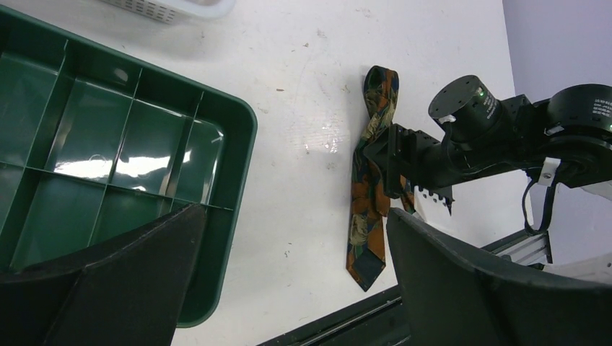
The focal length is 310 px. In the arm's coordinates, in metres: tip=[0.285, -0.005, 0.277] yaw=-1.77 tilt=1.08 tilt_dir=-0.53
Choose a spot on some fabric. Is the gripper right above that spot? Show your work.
Fabric: at (370, 205)
Going straight down, the gripper lands at: (186, 208)
Error right in the picture ≈ 0.294 m
Error up in the picture ≈ 0.009 m
Picture right, in the arm's axes = (cos(yaw), sin(yaw)) = (cos(-1.77), sin(-1.77)) = (-0.198, -0.980)
Picture up, in the arm's axes = (-sin(yaw), cos(yaw)) = (0.980, -0.198)
Move = error right * picture right + error up * picture up = 0.294 * (-0.198, -0.980) + 0.009 * (0.980, -0.198) = (-0.049, -0.290) m
New position = tip + move = (0.285, -0.005) + (-0.049, -0.290) = (0.236, -0.295) m
Length of the move = sqrt((-0.049)^2 + (-0.290)^2) = 0.294 m
Lined up (within 0.02 m)? 0.294 >= 0.02, so no
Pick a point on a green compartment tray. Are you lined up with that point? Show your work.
Green compartment tray: at (126, 140)
Going straight down, the gripper lands at: (186, 208)
Error right in the picture ≈ -0.069 m
Error up in the picture ≈ 0.076 m
Picture right, in the arm's axes = (cos(yaw), sin(yaw)) = (cos(-1.77), sin(-1.77)) = (-0.198, -0.980)
Picture up, in the arm's axes = (-sin(yaw), cos(yaw)) = (0.980, -0.198)
Move = error right * picture right + error up * picture up = -0.069 * (-0.198, -0.980) + 0.076 * (0.980, -0.198) = (0.088, 0.053) m
New position = tip + move = (0.285, -0.005) + (0.088, 0.053) = (0.373, 0.048) m
Length of the move = sqrt(0.088^2 + 0.053^2) = 0.103 m
Lined up (within 0.02 m)? 0.103 >= 0.02, so no
